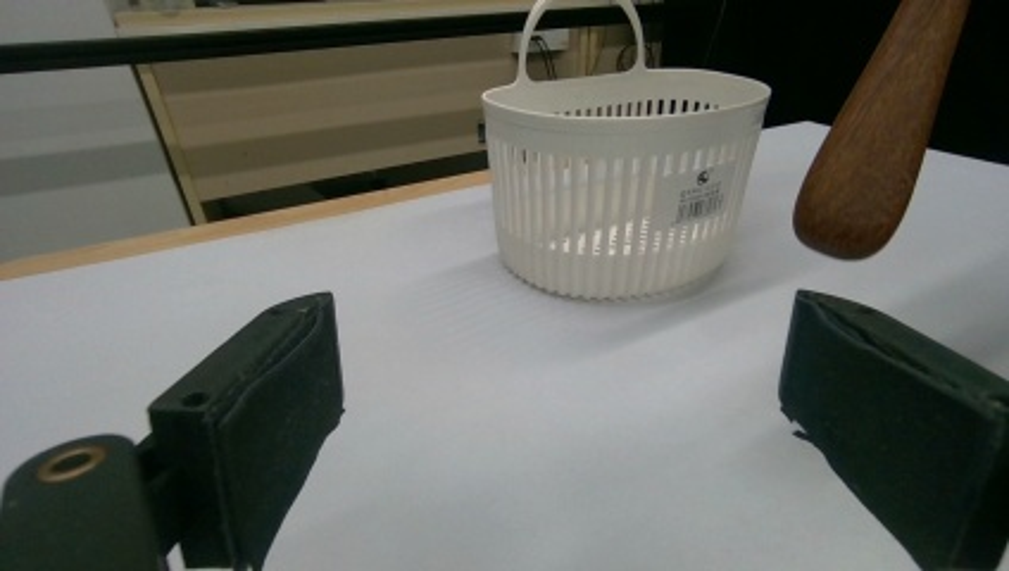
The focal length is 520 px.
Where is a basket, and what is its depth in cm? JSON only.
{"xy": [622, 148], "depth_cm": 23.6}
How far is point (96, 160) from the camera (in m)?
1.123
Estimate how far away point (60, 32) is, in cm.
99.2
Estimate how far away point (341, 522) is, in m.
0.174
